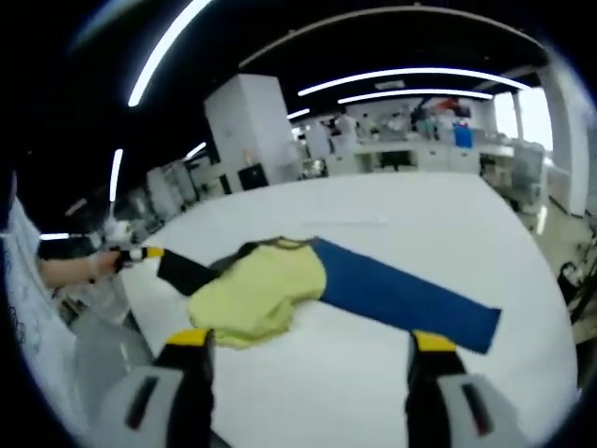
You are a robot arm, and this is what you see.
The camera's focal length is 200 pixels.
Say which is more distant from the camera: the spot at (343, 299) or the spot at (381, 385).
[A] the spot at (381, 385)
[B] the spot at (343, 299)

[B] the spot at (343, 299)

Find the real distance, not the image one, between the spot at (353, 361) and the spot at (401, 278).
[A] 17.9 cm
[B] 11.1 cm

[A] 17.9 cm

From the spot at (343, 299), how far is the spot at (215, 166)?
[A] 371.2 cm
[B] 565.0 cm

[A] 371.2 cm

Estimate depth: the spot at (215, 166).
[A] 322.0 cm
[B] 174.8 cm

[A] 322.0 cm

